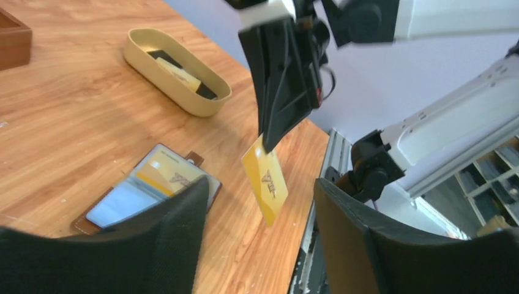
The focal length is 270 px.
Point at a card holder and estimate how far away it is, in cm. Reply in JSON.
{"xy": [81, 225], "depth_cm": 22.8}
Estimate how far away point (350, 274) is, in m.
0.09
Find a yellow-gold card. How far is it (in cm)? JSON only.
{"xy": [264, 171], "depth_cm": 25.3}
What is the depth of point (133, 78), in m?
0.42
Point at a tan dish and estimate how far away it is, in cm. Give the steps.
Position in the image: (146, 40)
Endpoints: (128, 32), (220, 108)
Size in the image = √((220 - 128)² + (108 - 32)²) = 119 px
Physical size ≈ 19.7 cm
Distance = focal length · physical size / size in the image = 270 · 19.7 / 119 = 44.7 cm
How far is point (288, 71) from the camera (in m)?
0.28
